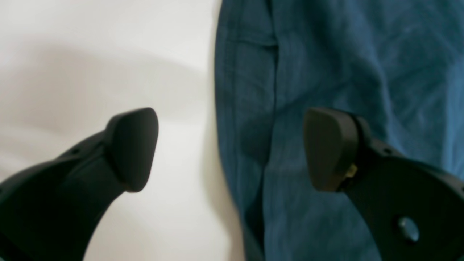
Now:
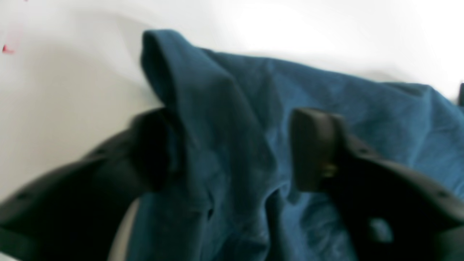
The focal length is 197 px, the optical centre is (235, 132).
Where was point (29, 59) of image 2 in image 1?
out of view
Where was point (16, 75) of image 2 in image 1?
out of view
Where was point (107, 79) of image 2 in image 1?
out of view
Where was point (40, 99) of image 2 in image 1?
out of view
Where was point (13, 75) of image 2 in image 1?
out of view
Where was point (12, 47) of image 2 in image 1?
out of view
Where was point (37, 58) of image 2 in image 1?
out of view
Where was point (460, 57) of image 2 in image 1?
out of view
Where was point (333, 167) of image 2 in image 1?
on the gripper
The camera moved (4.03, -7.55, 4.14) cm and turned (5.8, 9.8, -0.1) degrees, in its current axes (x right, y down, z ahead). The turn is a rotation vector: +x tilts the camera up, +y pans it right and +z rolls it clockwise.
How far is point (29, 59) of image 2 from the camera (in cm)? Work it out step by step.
Same point in image 1: out of view, so can't triangulate
Depth by eye: about 9.3 cm
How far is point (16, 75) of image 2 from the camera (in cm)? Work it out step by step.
Same point in image 1: out of view, so can't triangulate
Depth by eye: about 9.2 cm
